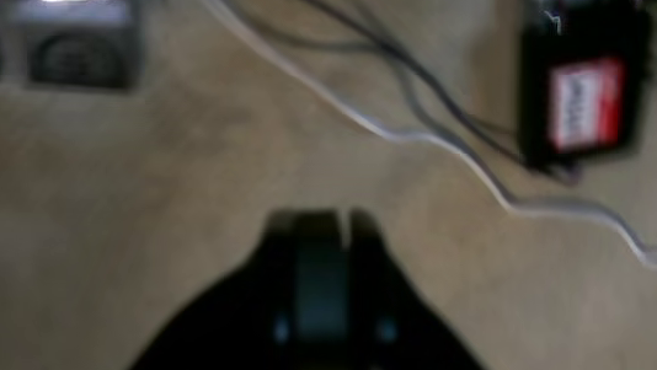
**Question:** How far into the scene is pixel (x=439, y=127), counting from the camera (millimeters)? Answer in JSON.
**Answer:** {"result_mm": 591}

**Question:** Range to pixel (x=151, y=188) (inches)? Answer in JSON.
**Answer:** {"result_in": 24.0}

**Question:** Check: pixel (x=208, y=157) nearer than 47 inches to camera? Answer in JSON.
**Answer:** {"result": true}

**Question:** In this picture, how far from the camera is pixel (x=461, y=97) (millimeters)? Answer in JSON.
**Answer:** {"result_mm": 579}

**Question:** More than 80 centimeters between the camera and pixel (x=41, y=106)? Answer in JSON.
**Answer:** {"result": false}

